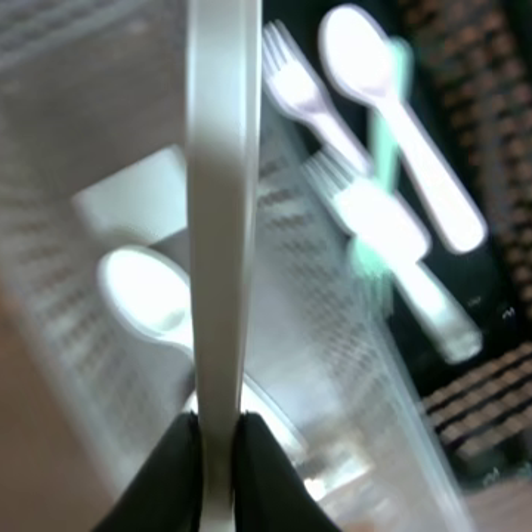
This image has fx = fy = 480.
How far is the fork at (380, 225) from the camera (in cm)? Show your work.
Real size ≈ 15.4 cm
Edges: (322, 151), (478, 351)
Apparent size = sqrt((478 - 322)^2 + (351 - 151)^2) = 254 px
Depth = focal length * real size / apparent size = 480 * 15.4 / 254 = 29.1 cm
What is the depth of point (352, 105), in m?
0.267
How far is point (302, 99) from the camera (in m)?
0.265
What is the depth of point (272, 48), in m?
0.262
